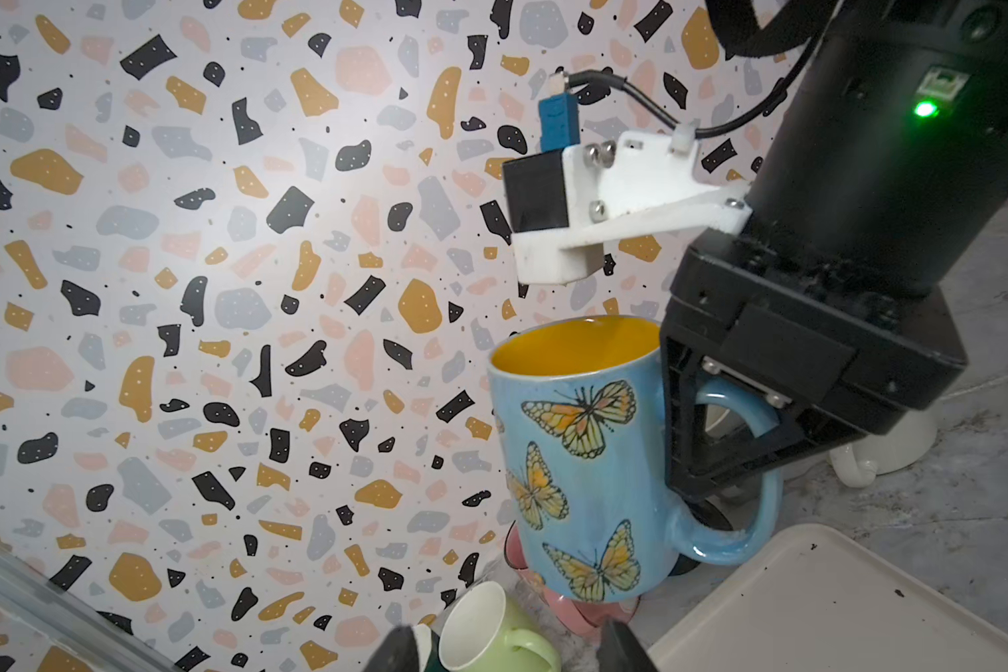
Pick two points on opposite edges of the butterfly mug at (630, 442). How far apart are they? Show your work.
Real size ≈ 12.5 cm
Edges: (593, 317), (669, 571)
Apparent size = sqrt((669 - 593)^2 + (571 - 317)^2) = 265 px
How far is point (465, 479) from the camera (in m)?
0.663
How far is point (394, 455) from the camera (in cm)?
63.4
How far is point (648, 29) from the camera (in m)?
0.585
